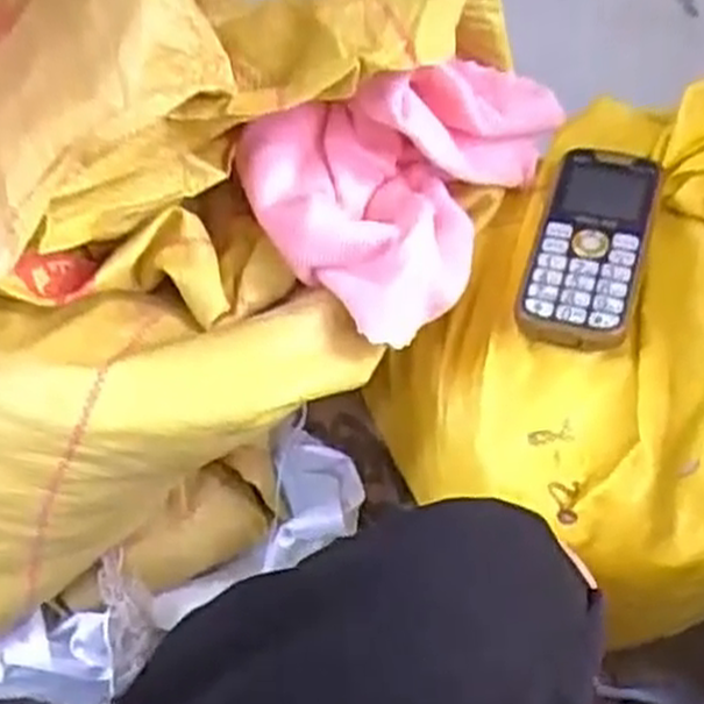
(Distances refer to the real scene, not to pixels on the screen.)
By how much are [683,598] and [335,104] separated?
0.306 m

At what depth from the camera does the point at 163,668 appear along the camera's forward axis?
37.8 centimetres

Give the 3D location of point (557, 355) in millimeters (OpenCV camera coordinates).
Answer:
(107, 3, 474)

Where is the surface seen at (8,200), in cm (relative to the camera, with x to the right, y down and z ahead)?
(-14.1, -6.0, 40.4)

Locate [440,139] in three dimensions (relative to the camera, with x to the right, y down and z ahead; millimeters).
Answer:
(48, -110, 506)

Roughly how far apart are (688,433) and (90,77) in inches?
12.73

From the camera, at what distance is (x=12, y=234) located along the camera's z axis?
0.403 metres

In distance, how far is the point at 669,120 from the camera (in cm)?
57.4

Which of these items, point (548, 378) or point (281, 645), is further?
point (548, 378)

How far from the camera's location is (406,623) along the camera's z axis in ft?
1.198

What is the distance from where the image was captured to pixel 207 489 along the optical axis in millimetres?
562

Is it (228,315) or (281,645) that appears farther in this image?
(228,315)

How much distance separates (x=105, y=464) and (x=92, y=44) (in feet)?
0.612

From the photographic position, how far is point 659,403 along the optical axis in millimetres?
469

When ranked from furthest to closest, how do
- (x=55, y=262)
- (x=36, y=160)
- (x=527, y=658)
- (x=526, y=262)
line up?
1. (x=526, y=262)
2. (x=55, y=262)
3. (x=36, y=160)
4. (x=527, y=658)

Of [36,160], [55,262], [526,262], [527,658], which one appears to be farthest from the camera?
[526,262]

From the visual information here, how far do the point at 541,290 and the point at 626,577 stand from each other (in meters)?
0.154

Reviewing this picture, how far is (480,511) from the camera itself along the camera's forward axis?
0.372 meters

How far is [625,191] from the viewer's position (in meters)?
0.518

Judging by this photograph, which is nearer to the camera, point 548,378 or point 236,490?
point 548,378

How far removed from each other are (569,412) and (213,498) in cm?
22.7

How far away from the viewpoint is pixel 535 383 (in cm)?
47.5

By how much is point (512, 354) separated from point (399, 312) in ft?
0.220
